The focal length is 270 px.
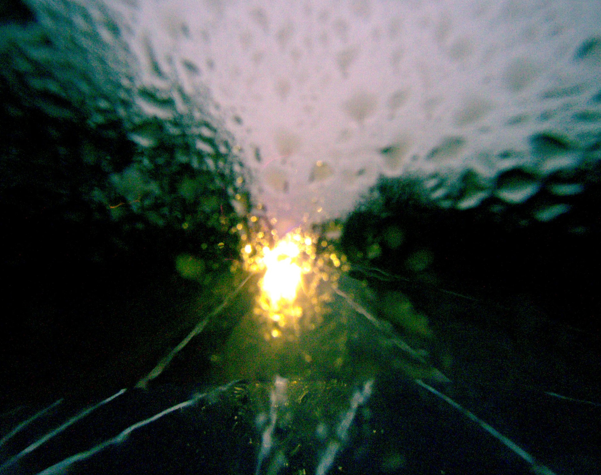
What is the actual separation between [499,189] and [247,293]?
99.6 feet

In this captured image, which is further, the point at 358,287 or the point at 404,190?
the point at 404,190

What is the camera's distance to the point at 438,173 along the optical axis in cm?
2653

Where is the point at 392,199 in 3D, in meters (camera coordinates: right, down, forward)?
(11.69, -4.84, 35.50)

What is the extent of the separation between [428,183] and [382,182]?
571 cm

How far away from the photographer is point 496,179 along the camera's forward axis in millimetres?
25910

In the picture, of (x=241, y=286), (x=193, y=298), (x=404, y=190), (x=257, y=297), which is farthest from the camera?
(x=404, y=190)

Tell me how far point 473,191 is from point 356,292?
20.4 metres

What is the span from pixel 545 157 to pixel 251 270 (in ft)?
101

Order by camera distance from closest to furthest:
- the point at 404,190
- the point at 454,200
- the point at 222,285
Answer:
the point at 222,285 → the point at 454,200 → the point at 404,190

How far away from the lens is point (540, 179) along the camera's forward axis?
28.4 m

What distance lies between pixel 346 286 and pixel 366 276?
3461 millimetres

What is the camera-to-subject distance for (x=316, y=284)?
1051 cm

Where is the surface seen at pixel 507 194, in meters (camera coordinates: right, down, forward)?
(20.27, -4.18, 27.90)

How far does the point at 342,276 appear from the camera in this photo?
13.2 m

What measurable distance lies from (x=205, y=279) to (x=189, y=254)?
410 inches

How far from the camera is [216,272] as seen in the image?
1742cm

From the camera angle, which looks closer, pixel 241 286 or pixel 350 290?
pixel 350 290

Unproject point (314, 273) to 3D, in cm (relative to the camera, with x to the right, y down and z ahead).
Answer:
(66, 195, 1406)

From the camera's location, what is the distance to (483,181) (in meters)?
25.8

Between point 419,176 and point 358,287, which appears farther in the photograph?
point 419,176

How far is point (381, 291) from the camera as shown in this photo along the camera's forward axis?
29.8 feet

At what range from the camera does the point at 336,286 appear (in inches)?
391
